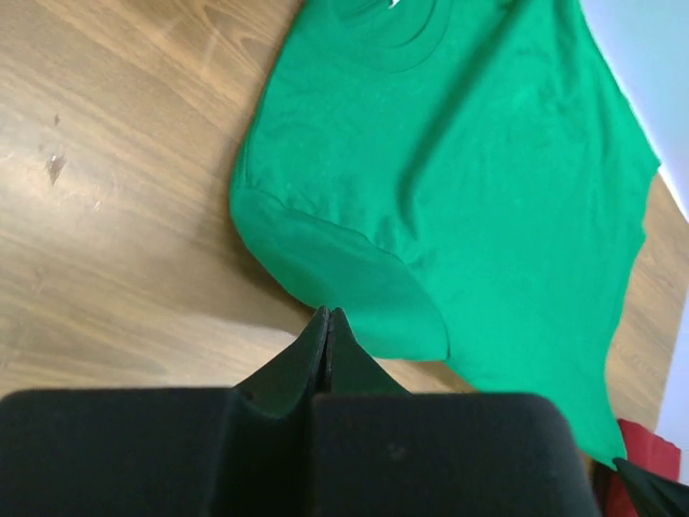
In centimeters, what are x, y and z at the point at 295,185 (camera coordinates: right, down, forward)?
(-3.7, -5.5, 29.8)

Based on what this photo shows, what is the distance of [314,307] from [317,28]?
199 mm

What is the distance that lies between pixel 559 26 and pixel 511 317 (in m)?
0.333

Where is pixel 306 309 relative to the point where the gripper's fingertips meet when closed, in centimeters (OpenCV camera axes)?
(-2.4, 1.5, 16.2)

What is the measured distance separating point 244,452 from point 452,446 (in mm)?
23

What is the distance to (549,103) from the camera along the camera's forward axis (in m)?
0.479

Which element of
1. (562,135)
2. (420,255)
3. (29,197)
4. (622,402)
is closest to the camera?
(29,197)

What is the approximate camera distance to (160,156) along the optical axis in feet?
0.817

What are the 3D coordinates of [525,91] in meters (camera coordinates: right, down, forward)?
(0.193, -0.186, 0.451)

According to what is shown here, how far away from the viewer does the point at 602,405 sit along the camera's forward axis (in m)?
0.566

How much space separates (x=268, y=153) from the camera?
0.938ft

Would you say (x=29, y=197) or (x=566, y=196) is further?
(x=566, y=196)

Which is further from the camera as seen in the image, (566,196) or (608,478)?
(608,478)

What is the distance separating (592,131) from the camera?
539 mm

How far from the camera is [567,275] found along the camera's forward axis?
0.525 m

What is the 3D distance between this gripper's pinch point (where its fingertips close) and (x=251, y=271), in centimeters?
14.9

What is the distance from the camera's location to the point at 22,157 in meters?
0.211

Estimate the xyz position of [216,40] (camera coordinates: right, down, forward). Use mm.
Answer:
(-82, -141, 264)

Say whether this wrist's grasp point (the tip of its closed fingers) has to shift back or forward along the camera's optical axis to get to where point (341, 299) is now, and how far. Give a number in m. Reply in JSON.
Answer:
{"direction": "forward", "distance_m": 0.142}

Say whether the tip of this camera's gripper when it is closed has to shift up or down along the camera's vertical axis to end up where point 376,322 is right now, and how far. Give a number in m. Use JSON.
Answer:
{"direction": "down", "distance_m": 0.024}

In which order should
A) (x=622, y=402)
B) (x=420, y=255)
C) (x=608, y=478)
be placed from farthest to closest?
(x=622, y=402) > (x=608, y=478) > (x=420, y=255)

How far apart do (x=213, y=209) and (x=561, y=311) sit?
0.442 m

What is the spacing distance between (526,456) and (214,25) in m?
0.301

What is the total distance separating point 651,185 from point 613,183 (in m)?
0.146

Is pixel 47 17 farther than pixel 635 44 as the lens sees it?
No

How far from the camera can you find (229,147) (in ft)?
0.894

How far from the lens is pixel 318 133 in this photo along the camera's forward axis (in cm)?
30.8
